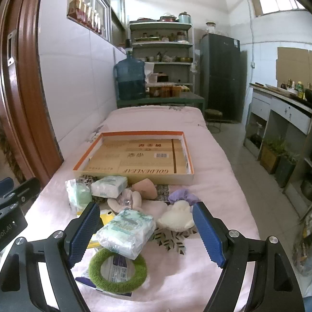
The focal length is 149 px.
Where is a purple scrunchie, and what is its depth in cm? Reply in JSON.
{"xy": [183, 195], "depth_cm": 26.8}
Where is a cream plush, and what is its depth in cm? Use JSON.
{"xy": [177, 217], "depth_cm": 22.4}
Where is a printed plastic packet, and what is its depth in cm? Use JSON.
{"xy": [115, 266], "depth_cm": 15.9}
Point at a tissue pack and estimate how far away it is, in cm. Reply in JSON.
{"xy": [127, 231], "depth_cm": 17.2}
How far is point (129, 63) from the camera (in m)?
1.082
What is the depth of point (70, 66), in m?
0.436
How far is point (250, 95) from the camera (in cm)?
178.1
